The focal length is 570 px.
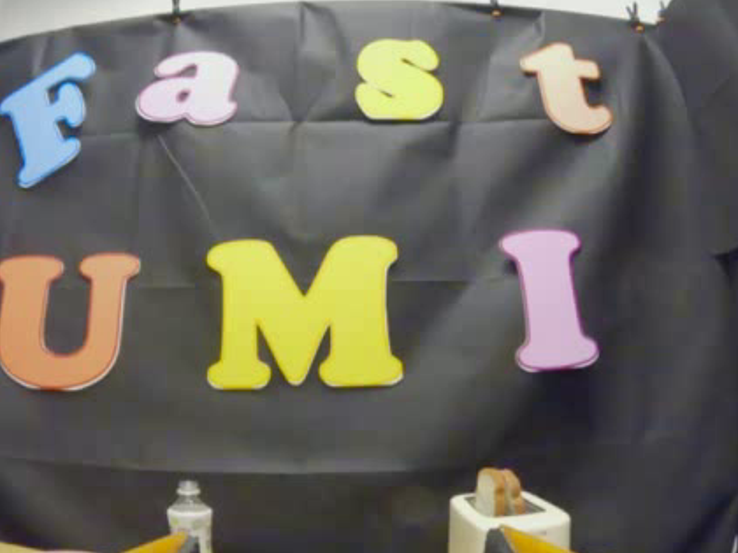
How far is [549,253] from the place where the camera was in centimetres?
107.0

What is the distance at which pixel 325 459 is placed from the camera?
929 mm

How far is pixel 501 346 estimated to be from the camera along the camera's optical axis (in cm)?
101.1

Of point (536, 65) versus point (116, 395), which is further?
point (536, 65)

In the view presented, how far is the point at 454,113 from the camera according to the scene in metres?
1.172

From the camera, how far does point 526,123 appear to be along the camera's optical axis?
1.157 m

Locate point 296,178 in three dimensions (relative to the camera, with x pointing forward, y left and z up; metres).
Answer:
(1.099, 0.142, 0.224)

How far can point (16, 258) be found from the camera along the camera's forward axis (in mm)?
1001

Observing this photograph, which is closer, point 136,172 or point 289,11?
point 136,172

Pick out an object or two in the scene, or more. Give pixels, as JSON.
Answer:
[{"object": "bottle", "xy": [192, 529]}]

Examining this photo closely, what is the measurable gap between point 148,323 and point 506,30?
113.8 centimetres

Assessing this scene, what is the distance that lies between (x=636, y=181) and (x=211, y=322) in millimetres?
928

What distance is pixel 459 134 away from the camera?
45.52 inches

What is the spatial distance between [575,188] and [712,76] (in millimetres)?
476

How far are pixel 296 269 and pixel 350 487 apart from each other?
1.511 ft

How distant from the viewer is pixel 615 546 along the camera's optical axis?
0.891 meters

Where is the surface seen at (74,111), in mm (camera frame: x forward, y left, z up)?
(1110, 659, 444)
